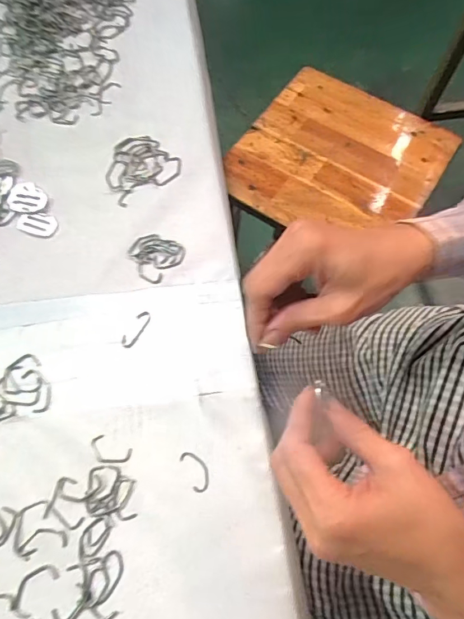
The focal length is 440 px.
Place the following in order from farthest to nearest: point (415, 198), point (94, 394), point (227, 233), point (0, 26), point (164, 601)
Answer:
point (415, 198), point (0, 26), point (227, 233), point (94, 394), point (164, 601)

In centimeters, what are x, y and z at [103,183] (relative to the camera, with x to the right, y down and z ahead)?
(-12.9, -12.7, 44.8)

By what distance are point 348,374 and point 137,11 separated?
1.688 ft

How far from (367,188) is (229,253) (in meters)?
0.330

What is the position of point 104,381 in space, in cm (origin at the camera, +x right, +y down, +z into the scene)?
(-10.7, 6.1, 37.1)

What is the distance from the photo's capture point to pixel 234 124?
1.561 metres

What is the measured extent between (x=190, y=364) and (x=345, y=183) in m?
0.411

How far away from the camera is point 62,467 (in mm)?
341

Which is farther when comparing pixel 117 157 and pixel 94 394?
pixel 117 157

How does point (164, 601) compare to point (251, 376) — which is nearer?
point (164, 601)

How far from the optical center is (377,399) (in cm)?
47.2

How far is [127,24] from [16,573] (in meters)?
0.580

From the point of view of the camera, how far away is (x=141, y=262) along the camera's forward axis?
41.3 cm

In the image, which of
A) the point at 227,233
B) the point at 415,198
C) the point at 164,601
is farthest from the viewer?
the point at 415,198

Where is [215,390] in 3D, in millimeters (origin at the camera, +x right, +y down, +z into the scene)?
(-13, 68, 367)

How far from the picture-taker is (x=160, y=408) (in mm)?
361

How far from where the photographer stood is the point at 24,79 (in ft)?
1.655

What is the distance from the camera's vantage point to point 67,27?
53.5 centimetres

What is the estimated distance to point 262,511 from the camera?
0.328m

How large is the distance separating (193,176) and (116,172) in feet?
0.259

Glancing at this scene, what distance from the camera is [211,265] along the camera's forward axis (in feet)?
1.347

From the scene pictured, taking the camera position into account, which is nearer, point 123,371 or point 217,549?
point 217,549

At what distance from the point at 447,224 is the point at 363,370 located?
23.4 cm
